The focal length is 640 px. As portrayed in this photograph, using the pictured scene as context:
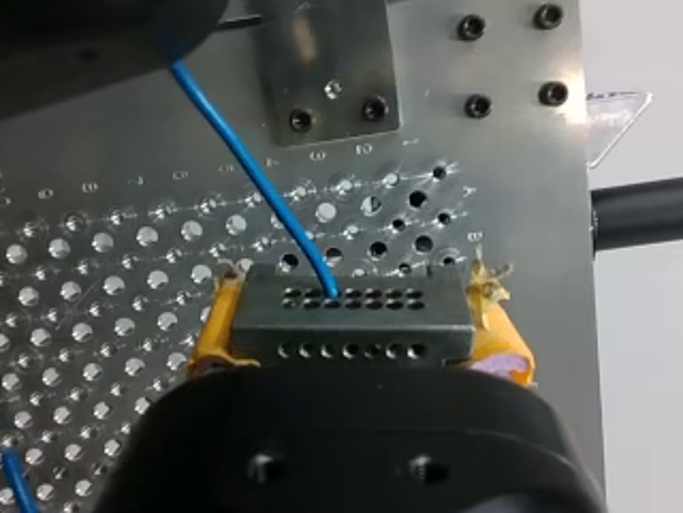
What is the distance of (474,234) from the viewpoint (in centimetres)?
28.2

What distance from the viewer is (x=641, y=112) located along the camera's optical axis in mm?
290

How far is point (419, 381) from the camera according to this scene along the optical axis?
0.09 meters

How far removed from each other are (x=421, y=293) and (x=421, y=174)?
0.16m

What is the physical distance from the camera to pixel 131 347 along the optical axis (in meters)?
0.30

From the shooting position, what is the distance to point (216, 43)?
0.27 meters

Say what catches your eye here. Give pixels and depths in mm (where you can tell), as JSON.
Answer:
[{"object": "thin blue cable", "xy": [252, 169]}, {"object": "perforated metal table", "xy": [60, 266], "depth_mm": 294}]

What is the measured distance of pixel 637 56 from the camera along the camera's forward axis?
0.959ft

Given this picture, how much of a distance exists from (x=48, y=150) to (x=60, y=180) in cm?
1.4

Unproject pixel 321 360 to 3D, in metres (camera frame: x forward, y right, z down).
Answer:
(0.112, -0.004, 0.018)

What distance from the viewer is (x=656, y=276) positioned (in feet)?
1.06

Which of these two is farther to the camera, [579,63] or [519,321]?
[519,321]

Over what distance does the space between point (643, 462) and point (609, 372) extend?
0.185 ft

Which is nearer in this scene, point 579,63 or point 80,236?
point 579,63

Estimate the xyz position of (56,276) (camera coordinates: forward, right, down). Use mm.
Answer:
(296, -130, 9)

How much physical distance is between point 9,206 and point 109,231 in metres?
0.04

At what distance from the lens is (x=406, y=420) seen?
0.257 ft
